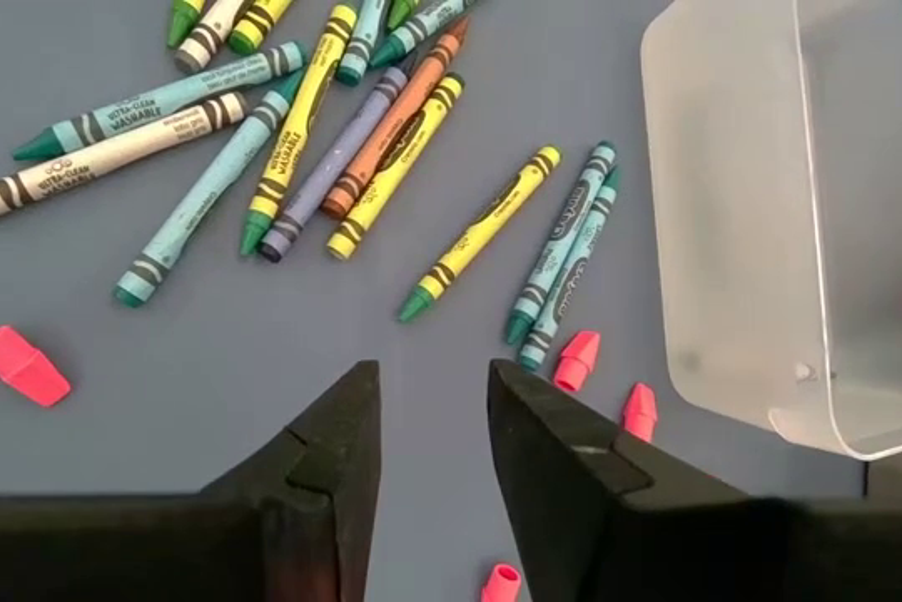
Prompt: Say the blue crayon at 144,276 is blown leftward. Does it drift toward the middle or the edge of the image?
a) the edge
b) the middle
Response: a) the edge

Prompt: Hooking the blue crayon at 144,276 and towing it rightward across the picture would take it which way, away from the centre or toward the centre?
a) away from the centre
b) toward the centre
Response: b) toward the centre

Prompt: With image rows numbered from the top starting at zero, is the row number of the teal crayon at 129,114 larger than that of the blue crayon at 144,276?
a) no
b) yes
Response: a) no

